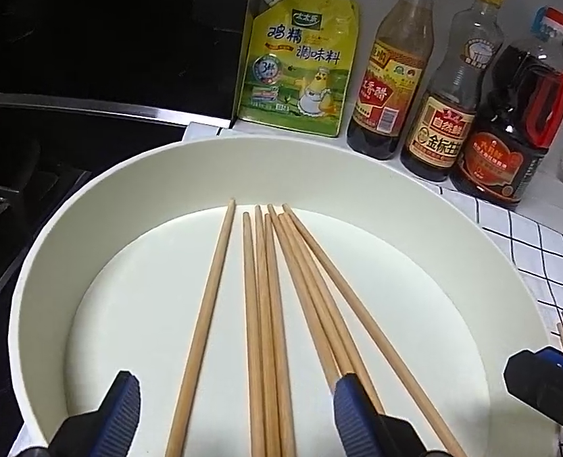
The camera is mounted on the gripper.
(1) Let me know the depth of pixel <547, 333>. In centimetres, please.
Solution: ~20.3 cm.
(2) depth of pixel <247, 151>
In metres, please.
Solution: ~0.293 m.
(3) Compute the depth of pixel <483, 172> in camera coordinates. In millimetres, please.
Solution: ~442 mm.
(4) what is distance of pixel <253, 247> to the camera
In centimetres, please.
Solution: ~28.0 cm.
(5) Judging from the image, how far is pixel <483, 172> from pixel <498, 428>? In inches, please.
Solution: ~12.5 in.
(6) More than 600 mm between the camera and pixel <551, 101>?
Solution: No.
